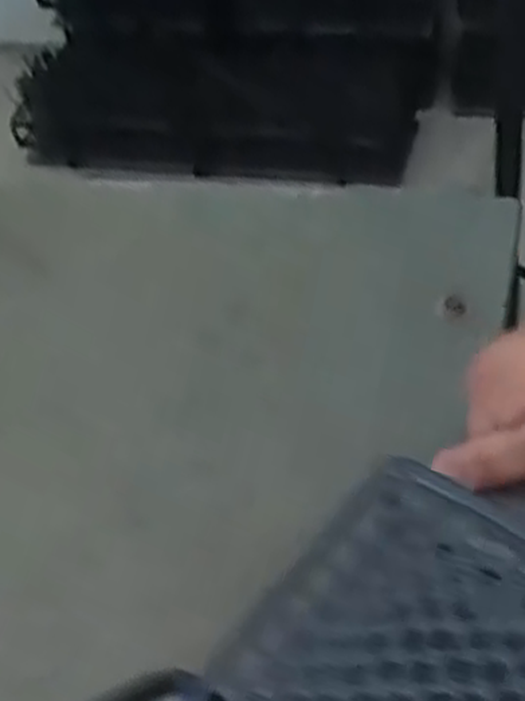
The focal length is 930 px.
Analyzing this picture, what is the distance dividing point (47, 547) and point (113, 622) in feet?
0.18

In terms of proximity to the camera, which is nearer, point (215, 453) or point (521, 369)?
point (521, 369)

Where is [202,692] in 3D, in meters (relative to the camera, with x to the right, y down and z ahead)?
(-0.019, 0.102, 0.269)

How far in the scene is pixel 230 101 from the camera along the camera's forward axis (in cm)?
131.2

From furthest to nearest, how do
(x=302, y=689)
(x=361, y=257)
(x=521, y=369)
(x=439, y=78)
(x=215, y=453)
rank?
(x=439, y=78), (x=361, y=257), (x=215, y=453), (x=521, y=369), (x=302, y=689)

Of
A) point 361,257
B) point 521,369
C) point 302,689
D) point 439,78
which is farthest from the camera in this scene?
point 439,78

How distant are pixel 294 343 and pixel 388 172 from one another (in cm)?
93.5

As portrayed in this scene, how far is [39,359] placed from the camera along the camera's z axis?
0.51 metres

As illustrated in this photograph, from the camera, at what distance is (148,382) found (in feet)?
1.59

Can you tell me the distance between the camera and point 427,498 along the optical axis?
299 mm

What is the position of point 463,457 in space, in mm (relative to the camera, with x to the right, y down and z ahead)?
(84, 44, 381)

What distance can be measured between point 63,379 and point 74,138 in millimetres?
985

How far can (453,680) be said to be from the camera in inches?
10.11

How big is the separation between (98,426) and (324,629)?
0.22 meters

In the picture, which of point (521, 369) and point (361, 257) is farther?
point (361, 257)

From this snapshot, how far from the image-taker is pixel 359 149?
4.456ft

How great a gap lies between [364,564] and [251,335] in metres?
0.21

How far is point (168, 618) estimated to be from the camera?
0.38 m

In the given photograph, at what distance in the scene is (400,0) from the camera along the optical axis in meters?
1.31

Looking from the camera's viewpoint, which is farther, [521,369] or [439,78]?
[439,78]

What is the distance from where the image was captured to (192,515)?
0.42 meters

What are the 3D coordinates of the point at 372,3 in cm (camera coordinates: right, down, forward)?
(15.2, -45.4, 132.2)

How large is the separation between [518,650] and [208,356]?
10.22 inches
